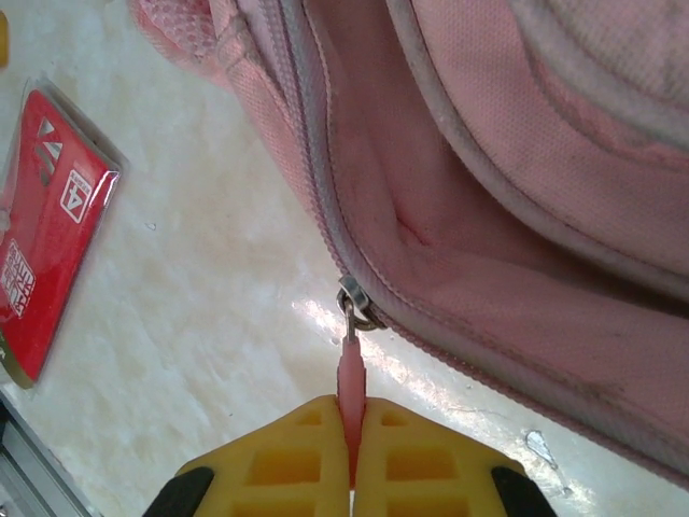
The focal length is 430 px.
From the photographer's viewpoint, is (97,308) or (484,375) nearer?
(484,375)

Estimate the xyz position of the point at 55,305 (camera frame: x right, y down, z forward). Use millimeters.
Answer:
(-161, 23, 233)

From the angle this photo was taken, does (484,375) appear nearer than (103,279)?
Yes

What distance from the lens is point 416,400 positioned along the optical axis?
0.144 metres

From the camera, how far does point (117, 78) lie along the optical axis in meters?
0.198

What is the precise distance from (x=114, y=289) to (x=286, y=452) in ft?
0.599

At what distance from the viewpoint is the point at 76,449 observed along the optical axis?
9.83 inches

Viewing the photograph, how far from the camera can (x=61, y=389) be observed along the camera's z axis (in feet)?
0.822

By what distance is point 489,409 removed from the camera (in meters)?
0.133

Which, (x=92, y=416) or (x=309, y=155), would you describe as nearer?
(x=309, y=155)

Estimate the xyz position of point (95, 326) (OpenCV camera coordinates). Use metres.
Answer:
(-0.135, 0.035, 0.228)

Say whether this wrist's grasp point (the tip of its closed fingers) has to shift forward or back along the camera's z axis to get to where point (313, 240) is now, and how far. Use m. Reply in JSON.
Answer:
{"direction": "forward", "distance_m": 0.064}

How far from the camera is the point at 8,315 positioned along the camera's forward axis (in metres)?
0.257

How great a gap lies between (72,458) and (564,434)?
0.272 m

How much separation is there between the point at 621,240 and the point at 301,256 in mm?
104

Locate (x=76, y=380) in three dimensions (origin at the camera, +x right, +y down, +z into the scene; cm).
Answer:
(-15.4, 6.8, 24.2)

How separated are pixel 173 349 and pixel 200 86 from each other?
0.389 ft

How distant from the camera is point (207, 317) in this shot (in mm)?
187

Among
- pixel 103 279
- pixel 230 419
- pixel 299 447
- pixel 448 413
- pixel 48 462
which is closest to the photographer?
pixel 299 447

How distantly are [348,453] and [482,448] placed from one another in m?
0.022

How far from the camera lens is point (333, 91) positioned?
81mm

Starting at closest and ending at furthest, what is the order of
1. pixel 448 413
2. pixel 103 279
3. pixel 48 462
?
pixel 448 413, pixel 103 279, pixel 48 462

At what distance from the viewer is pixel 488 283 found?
8.6 centimetres

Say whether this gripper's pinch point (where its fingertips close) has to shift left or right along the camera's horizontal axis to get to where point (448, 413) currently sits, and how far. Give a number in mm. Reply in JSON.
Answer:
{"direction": "right", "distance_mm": 34}

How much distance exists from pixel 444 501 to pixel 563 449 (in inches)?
3.40

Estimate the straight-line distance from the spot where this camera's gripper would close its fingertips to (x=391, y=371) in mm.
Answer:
57

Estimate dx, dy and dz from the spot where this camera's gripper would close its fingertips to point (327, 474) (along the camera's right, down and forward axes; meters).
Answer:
(-0.003, -0.004, -0.031)
